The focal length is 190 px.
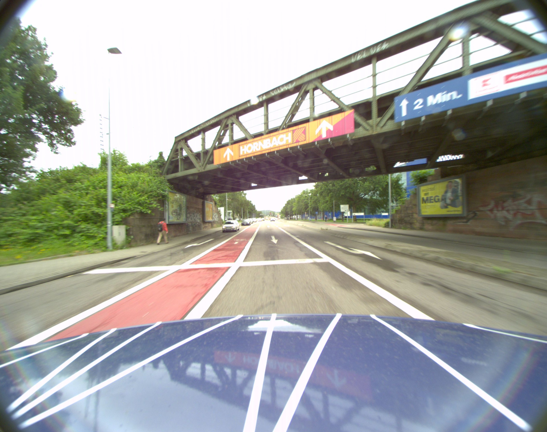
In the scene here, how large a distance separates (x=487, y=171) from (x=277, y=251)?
13.9m

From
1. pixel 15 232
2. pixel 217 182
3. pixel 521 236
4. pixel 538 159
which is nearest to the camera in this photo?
pixel 15 232

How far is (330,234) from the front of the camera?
15255 millimetres

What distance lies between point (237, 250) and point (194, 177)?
10.3m

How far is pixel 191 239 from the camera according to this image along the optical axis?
1593cm

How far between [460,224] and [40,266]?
73.3 feet

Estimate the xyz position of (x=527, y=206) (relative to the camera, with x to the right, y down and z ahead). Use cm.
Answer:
(1321, -63, 1003)

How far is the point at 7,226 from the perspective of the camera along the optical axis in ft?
31.2

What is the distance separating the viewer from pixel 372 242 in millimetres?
9690

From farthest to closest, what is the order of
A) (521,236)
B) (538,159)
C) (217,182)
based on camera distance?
1. (217,182)
2. (521,236)
3. (538,159)

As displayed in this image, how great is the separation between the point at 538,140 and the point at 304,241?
13.7 metres

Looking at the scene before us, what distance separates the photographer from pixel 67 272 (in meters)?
6.29

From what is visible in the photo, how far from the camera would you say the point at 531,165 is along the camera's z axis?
387 inches

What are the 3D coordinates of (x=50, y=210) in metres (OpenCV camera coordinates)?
(-12.53, -0.42, 10.73)

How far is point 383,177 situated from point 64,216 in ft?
123

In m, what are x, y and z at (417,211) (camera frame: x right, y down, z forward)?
(12.83, -0.61, 17.22)

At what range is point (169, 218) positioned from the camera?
1558cm

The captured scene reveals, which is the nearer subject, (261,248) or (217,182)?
(261,248)

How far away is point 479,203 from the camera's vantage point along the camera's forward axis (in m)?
12.2

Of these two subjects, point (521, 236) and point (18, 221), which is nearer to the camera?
point (18, 221)

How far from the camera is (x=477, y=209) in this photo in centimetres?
1240

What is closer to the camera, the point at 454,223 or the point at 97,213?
the point at 97,213

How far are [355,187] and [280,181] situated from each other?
20362 millimetres
